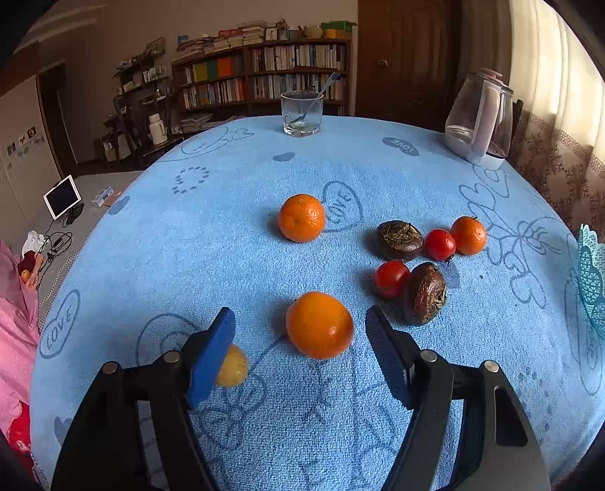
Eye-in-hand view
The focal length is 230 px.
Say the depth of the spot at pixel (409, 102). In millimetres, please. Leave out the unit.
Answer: 1488
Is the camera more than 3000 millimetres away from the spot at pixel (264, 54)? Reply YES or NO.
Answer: NO
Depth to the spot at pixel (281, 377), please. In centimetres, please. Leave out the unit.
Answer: 12.2
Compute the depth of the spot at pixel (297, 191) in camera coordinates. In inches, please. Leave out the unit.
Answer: 9.8
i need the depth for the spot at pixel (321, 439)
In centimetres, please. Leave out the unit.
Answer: 9.4
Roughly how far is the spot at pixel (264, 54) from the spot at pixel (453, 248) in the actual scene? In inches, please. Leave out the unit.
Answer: 79.0
